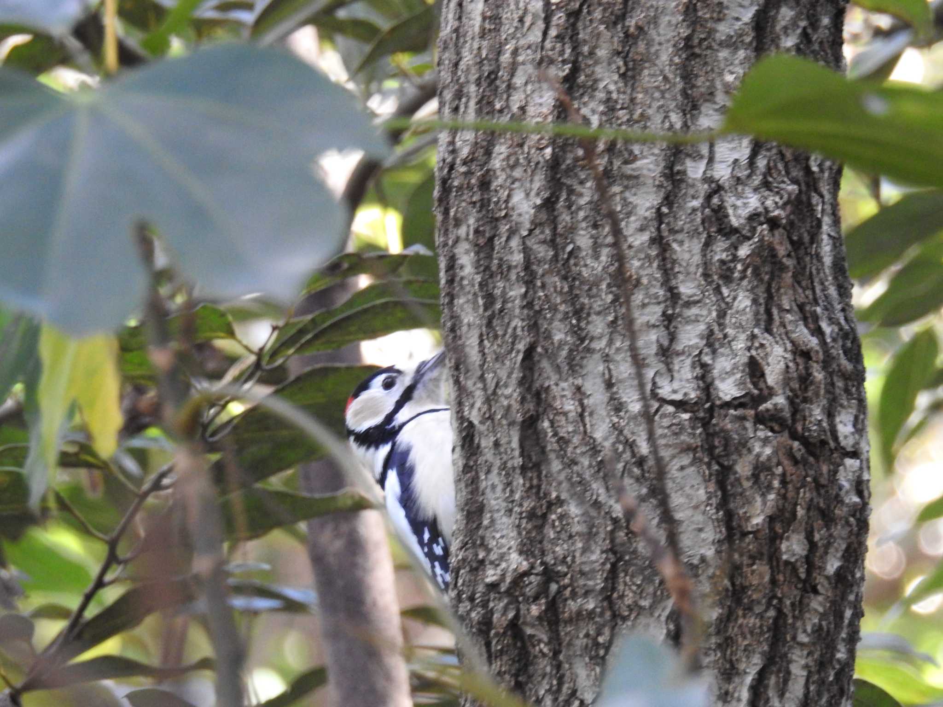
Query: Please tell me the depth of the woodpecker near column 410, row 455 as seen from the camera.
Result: 95.3 centimetres
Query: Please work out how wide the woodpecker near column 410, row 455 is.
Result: 5.6 centimetres
